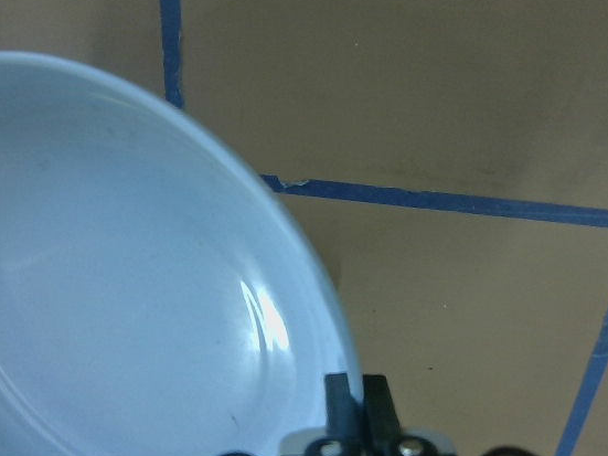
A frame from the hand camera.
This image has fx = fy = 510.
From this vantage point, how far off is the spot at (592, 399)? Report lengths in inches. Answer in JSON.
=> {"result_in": 11.9}
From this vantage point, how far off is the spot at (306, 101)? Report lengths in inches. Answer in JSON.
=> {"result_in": 9.9}
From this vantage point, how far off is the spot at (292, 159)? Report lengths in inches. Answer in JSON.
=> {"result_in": 10.4}
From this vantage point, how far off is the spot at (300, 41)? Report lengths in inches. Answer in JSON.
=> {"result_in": 9.4}
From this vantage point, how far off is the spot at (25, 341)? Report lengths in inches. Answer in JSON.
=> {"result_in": 8.0}
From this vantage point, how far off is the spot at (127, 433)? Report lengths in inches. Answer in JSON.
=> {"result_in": 8.2}
